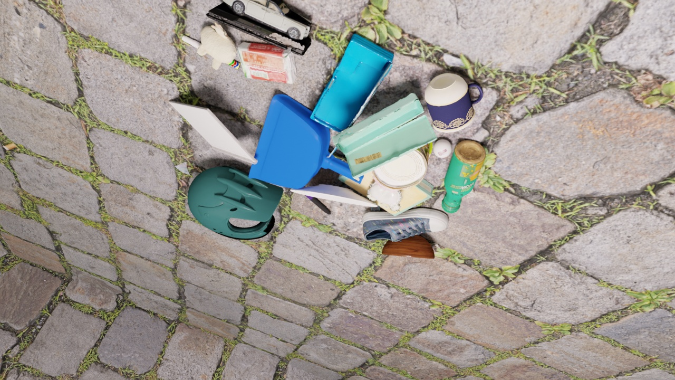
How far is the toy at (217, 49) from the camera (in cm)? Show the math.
Edges: (203, 27), (230, 62)
True span ≈ 9.2 cm
Span in the image = √((230 − 203)² + (62 − 27)²) = 44 px
Focal length ≈ 480 px
Distance from the camera = focal length × true span ÷ span in the image = 480 × 9.2 ÷ 44 = 100.4 cm
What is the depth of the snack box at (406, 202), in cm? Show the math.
Edges: (338, 178), (432, 190)
True span ≈ 23.7 cm
Span in the image = √((432 − 338)² + (190 − 178)²) = 95 px
Distance from the camera = focal length × true span ÷ span in the image = 480 × 23.7 ÷ 95 = 119.7 cm
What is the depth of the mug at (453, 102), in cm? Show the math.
Edges: (424, 96), (483, 96)
True span ≈ 11.3 cm
Span in the image = 483 − 424 = 59 px
Distance from the camera = focal length × true span ÷ span in the image = 480 × 11.3 ÷ 59 = 91.9 cm
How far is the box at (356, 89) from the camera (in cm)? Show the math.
Edges: (375, 44), (330, 129)
True span ≈ 19.5 cm
Span in the image = √((375 − 330)² + (129 − 44)²) = 96 px
Distance from the camera = focal length × true span ÷ span in the image = 480 × 19.5 ÷ 96 = 97.5 cm
